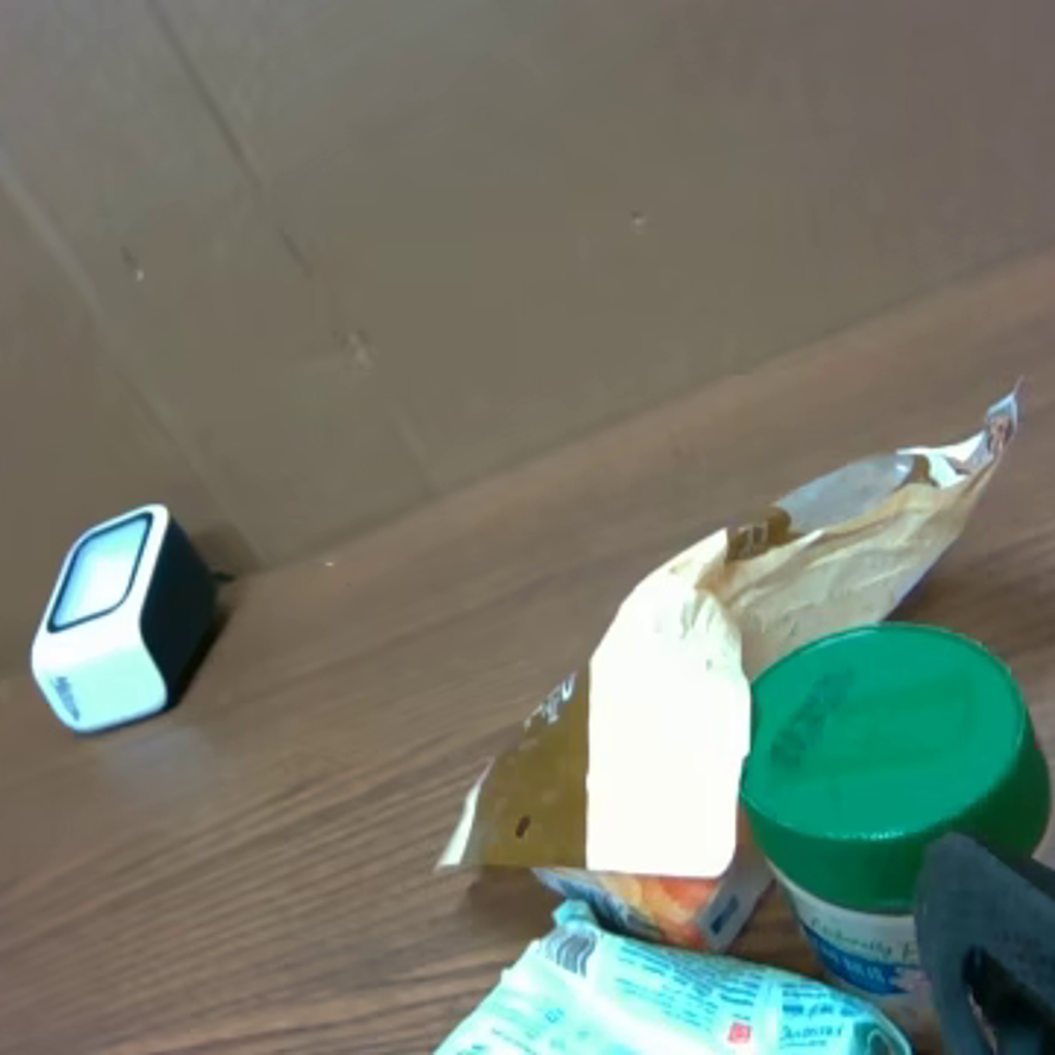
- With pixel x increasing to the right, is the image centre's x minus the white barcode scanner's x-coordinate negative or positive?
- Positive.
- False or true: from the camera, it is false that the green-lidded jar is left of the white barcode scanner?
- True.
- Under the convention that brightness falls off with distance from the lens in a depth image, which object shows up more brightly, the white barcode scanner or the green-lidded jar?
- The green-lidded jar.
- After a pan to centre the green-lidded jar that stops halfway, on which side of centre does the green-lidded jar remain, right or left?
- Right.
